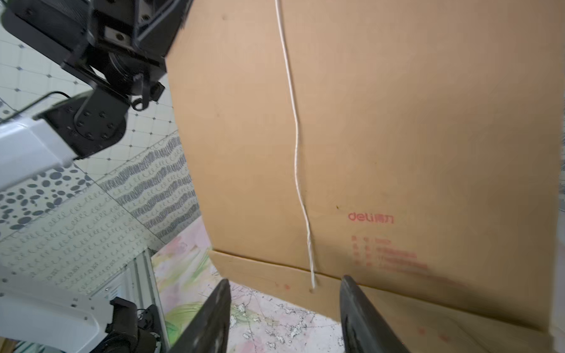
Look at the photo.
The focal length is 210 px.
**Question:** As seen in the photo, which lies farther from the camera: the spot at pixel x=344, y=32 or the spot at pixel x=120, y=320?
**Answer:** The spot at pixel x=120, y=320.

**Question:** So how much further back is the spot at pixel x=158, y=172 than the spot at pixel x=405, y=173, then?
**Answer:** Approximately 522 millimeters.

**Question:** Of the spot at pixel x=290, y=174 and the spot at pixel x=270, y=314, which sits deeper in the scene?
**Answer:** The spot at pixel x=270, y=314.

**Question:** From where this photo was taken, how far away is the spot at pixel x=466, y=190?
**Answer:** Approximately 108 millimeters.

